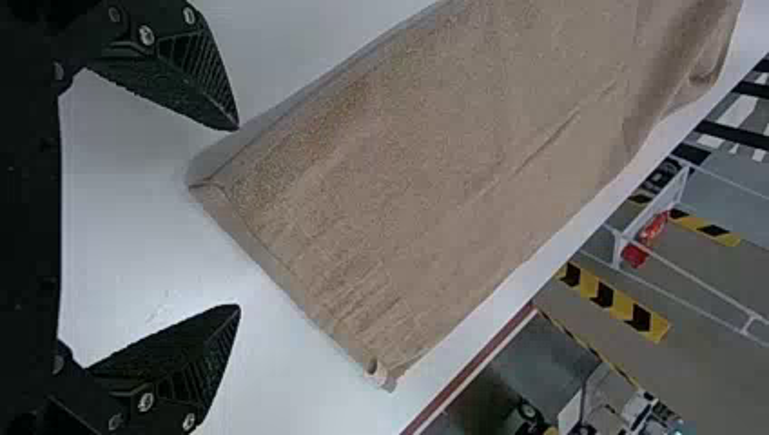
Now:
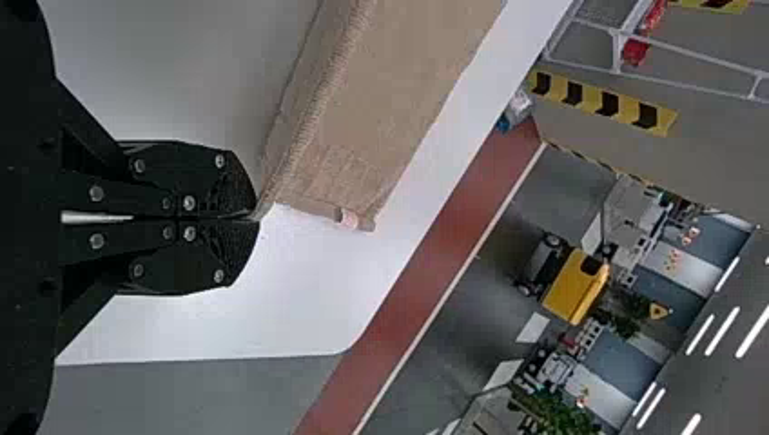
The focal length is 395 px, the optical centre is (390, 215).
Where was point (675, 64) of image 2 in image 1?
[671, 275]
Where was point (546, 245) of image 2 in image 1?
[520, 415]
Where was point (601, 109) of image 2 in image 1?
[595, 298]
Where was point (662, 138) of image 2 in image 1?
[655, 345]
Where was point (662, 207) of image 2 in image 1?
[647, 400]
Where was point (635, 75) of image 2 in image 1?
[633, 276]
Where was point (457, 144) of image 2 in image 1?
[442, 362]
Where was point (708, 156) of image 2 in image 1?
[699, 377]
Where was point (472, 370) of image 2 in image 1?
out of view
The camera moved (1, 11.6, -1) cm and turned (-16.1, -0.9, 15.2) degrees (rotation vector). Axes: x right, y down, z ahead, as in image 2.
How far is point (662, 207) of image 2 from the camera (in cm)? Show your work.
Match in image 1: (647, 400)
Lens distortion: small
With the camera's turn undone = (647, 400) rotated by (16.1, 0.9, -15.2) degrees = (663, 212)
Shift in y = 212 - 207 = 5 px, too small to triangulate
Estimated depth ≈ 769.8 cm
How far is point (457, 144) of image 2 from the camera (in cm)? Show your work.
Match in image 1: (442, 362)
Lens distortion: small
With the camera's turn undone = (442, 362) rotated by (16.1, 0.9, -15.2) degrees = (466, 228)
Shift in y = 228 - 144 = 84 px
Pixels from centre = 228 - 215 = 13 px
Depth = (focal length * move down - pixels from centre * move ahead) / shift = (395 * 11.6 - 13 * (-1)) / 84 = (4582 - (-13)) / 84 = 4595 / 84 = 54.7 cm
